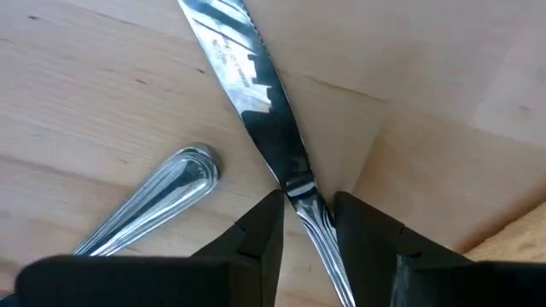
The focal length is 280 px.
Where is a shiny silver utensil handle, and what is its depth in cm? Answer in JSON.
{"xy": [162, 200], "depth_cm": 11.1}
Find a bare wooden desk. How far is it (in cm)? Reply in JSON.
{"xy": [77, 111], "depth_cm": 10.6}
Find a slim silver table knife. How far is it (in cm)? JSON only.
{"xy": [265, 128], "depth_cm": 10.0}
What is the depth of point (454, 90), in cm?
9.3
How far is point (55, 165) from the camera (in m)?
0.114
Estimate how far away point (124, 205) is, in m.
0.115
